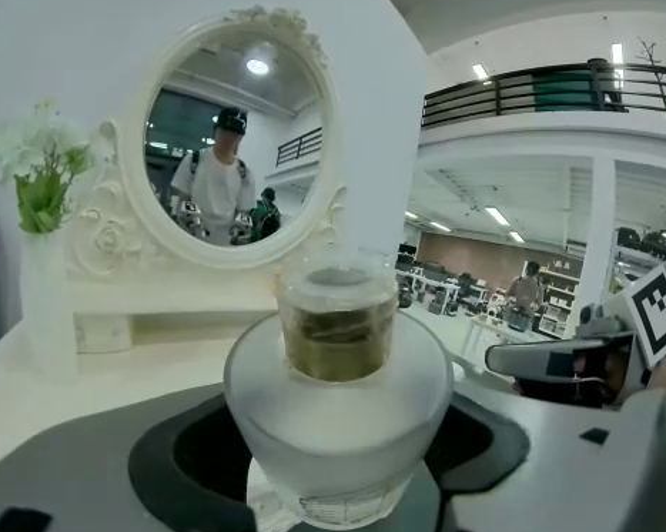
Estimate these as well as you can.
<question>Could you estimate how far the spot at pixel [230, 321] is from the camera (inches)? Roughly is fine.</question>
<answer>20in</answer>
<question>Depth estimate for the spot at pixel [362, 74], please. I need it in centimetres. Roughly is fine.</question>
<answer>59cm</answer>
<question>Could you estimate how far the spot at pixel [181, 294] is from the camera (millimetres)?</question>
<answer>391mm</answer>
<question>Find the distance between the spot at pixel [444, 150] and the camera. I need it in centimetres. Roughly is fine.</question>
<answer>252cm</answer>
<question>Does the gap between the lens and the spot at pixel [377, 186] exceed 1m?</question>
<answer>no</answer>
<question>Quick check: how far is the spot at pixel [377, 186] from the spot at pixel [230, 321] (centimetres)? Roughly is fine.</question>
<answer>64cm</answer>
